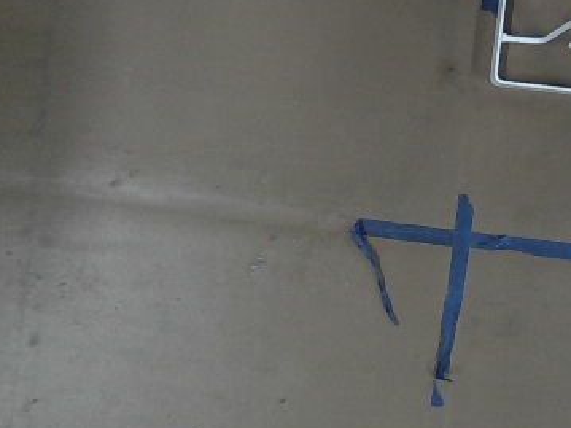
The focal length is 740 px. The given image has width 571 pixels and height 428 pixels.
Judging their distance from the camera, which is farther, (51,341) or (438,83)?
(51,341)

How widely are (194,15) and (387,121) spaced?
129 millimetres

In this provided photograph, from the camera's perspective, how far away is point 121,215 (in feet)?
1.47

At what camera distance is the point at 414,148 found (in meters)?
0.43

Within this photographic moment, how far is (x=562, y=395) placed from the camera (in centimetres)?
43.1

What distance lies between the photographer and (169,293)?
1.473 ft

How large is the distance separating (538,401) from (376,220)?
146 millimetres

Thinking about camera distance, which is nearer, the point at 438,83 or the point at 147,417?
the point at 438,83

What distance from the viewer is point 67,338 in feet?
1.50

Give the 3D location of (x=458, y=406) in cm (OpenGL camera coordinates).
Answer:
(10.3, -11.5, -43.7)

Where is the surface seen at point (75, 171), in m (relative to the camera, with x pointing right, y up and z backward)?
(-0.123, 0.025, -0.449)

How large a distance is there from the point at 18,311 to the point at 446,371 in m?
0.26

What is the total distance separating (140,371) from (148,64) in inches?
7.15

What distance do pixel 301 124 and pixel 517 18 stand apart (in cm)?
14.1

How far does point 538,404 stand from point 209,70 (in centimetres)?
27.8

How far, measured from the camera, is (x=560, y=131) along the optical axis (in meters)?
0.42

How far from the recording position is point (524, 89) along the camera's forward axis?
1.386ft

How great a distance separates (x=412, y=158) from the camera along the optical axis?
0.43 meters

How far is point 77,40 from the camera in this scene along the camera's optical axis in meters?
0.45

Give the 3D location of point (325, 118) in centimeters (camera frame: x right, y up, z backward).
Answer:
(2.3, 5.6, -43.4)
